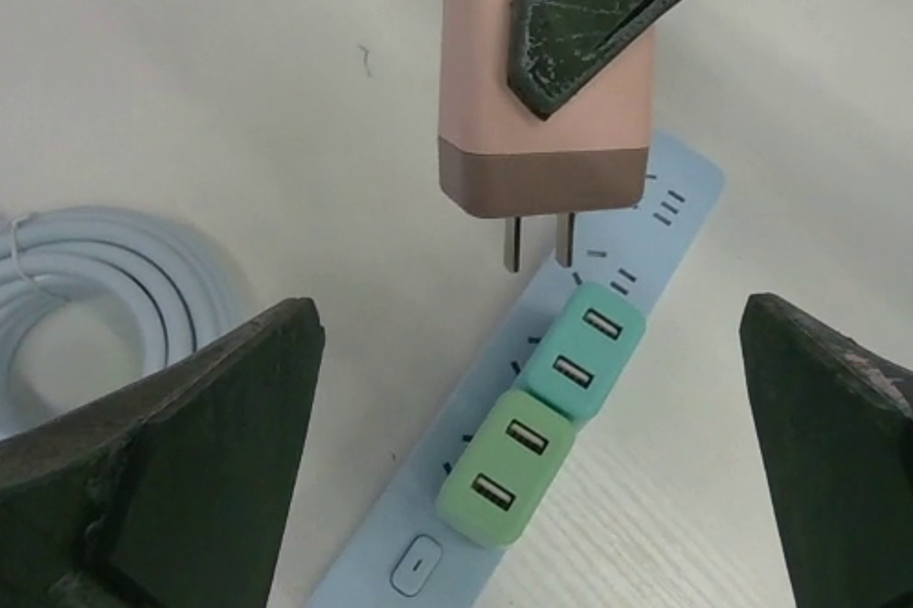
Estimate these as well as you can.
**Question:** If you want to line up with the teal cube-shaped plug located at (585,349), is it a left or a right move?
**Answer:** right

